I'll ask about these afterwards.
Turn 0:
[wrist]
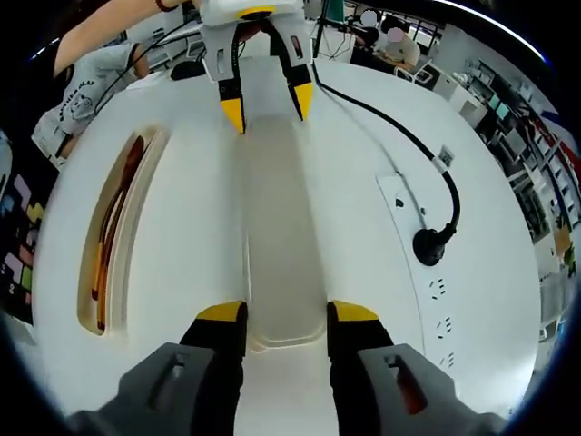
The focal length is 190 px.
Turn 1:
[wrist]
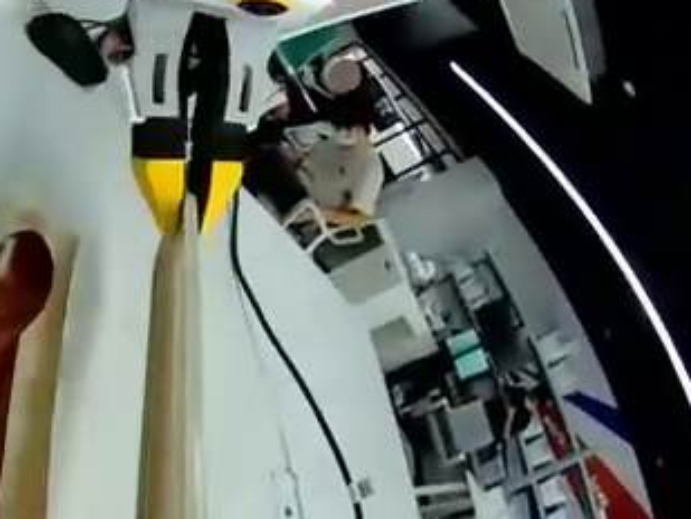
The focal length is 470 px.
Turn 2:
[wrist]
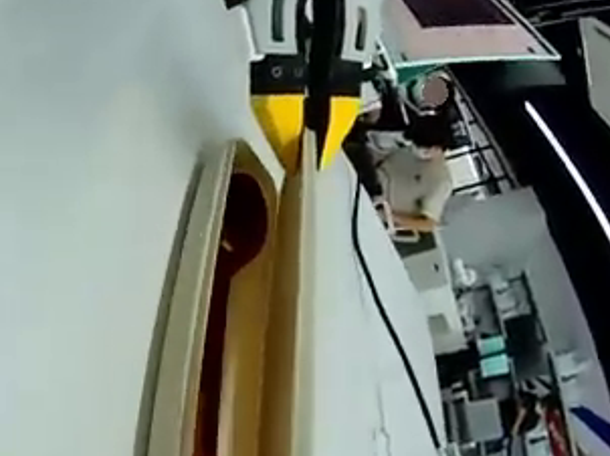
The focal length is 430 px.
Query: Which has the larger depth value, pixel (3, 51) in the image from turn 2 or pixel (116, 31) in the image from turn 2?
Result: pixel (116, 31) in the image from turn 2
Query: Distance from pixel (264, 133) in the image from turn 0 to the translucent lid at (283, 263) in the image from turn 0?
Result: 150mm
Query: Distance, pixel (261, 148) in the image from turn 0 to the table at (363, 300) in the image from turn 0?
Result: 171mm
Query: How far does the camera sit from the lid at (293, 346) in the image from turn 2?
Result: 144mm
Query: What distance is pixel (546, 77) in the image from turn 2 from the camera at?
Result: 1496mm
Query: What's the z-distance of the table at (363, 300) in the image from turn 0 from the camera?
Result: 127mm
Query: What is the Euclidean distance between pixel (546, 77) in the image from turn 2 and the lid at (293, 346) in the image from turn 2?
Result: 1820mm
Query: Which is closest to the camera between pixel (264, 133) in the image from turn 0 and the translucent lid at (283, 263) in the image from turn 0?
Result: the translucent lid at (283, 263) in the image from turn 0
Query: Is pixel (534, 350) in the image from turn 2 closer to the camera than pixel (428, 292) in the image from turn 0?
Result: no
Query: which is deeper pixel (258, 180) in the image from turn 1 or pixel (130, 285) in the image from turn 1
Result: pixel (258, 180) in the image from turn 1
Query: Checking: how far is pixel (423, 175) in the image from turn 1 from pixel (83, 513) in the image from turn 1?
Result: 5745mm
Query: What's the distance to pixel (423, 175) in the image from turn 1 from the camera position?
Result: 5693mm
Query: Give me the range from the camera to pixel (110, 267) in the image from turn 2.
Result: 151mm
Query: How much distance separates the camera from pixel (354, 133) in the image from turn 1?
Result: 2378mm
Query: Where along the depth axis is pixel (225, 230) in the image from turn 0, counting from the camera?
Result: 146mm
